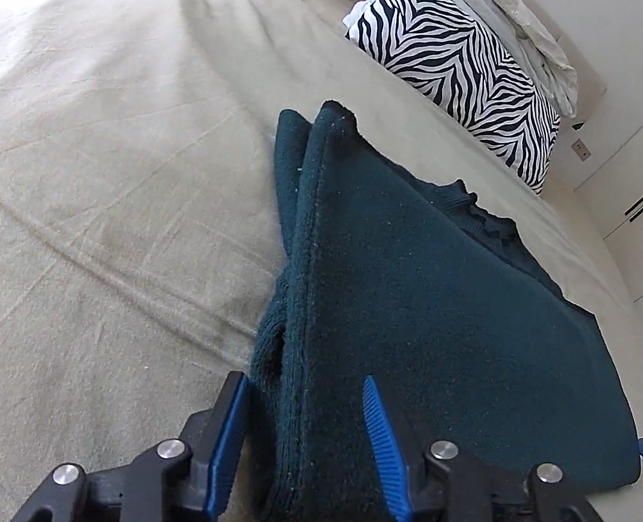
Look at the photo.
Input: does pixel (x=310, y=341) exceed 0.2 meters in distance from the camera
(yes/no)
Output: no
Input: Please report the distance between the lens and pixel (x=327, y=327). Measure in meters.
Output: 0.145 meters or so.
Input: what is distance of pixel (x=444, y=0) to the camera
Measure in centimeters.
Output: It's roughly 58.8 centimeters from the lens.
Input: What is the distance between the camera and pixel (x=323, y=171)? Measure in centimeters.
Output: Maybe 19.6 centimeters.
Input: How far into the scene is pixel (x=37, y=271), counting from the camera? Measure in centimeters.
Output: I'd estimate 9.9 centimeters.
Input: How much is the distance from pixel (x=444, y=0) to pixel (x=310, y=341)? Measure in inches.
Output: Roughly 30.6 inches.
